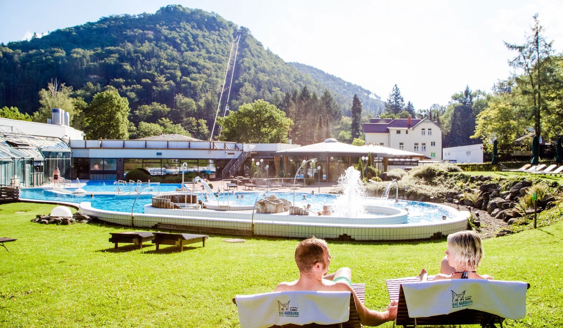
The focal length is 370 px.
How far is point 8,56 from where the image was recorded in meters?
75.2

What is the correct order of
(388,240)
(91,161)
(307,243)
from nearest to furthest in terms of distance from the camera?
(307,243), (388,240), (91,161)

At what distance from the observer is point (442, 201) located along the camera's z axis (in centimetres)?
1850

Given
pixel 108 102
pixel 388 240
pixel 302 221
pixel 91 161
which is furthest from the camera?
pixel 108 102

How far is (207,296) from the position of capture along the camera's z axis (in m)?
4.46

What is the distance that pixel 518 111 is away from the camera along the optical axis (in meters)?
28.9

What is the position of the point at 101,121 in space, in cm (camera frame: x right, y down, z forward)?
(-2224, -526, 4531)

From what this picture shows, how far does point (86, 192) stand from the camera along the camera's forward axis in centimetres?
2216

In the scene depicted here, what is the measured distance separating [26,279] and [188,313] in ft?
9.11

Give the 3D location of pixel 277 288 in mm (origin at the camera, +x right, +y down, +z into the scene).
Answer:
(-33, 1053, 3103)

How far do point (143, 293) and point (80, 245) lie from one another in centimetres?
398

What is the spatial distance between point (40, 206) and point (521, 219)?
17.4 m

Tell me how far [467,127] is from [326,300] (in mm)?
77261

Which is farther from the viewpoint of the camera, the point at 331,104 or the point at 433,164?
the point at 331,104

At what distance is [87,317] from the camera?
3.92m

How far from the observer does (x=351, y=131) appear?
256 ft

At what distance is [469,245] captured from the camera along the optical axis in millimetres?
3086

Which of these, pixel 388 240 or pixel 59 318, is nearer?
pixel 59 318

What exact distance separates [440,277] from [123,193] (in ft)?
67.9

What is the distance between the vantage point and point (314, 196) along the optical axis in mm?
19659

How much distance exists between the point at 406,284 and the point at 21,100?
281 feet

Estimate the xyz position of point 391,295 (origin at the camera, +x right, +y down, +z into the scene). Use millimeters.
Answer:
(1068, 1282, 3558)

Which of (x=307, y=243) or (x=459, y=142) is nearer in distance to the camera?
(x=307, y=243)
